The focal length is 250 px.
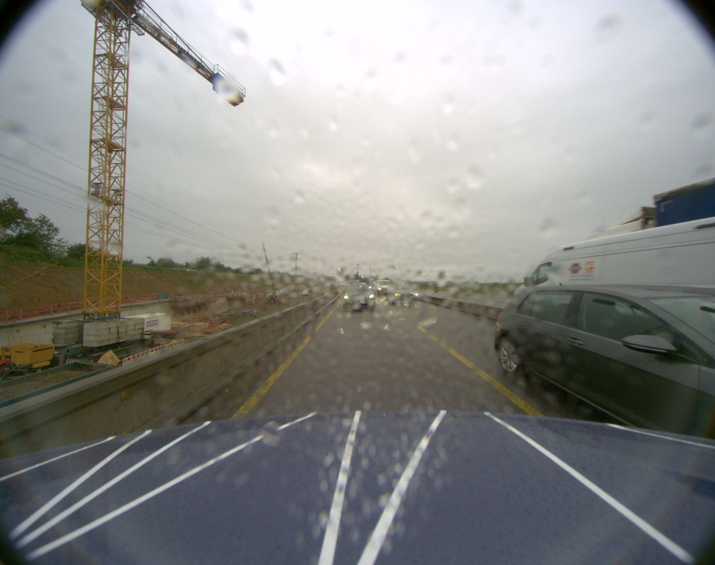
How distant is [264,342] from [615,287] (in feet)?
26.4

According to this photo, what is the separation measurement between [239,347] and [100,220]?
29044 mm

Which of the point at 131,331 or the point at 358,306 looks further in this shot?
the point at 131,331

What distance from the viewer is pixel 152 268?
2189 inches

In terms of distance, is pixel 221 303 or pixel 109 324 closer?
pixel 109 324

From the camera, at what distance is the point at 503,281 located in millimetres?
42588

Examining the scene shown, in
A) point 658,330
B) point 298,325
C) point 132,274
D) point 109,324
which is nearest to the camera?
point 658,330

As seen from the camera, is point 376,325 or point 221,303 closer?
point 376,325

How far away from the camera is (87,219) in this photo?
71.4ft

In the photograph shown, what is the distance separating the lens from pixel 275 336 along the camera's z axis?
242 inches

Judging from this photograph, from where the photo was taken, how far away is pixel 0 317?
23.3m

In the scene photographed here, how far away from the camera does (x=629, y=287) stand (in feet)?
18.0

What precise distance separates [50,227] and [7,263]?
18854 millimetres

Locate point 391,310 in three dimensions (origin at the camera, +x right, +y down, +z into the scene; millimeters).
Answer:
(1861, 1438, 14268)

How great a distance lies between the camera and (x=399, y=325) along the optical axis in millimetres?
9582

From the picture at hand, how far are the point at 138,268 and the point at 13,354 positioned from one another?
4135cm

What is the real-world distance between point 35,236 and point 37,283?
2242 centimetres

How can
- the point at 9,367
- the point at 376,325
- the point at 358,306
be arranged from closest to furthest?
1. the point at 376,325
2. the point at 358,306
3. the point at 9,367

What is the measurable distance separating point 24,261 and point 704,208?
60.7m

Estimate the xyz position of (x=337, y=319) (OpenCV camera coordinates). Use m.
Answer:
(-0.99, 1.57, 11.65)

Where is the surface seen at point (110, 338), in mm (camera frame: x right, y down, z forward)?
(-21194, 4495, 21394)

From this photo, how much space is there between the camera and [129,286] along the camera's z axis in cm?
4323

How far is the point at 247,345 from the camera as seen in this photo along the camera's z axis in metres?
4.62
